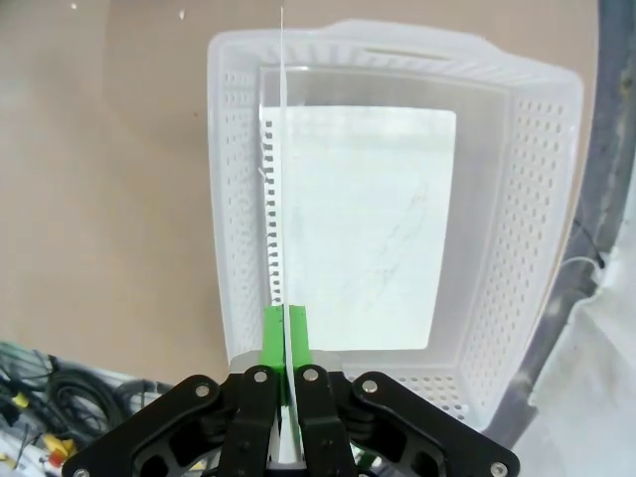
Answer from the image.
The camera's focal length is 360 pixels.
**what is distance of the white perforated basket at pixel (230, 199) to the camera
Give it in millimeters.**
207

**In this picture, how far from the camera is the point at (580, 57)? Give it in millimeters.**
209

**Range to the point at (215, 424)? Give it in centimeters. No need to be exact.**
9

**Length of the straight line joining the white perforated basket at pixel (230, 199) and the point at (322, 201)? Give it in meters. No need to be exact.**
0.08

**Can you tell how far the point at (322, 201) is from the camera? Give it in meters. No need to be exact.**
0.27

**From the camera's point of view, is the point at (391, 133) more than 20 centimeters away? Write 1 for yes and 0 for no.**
1

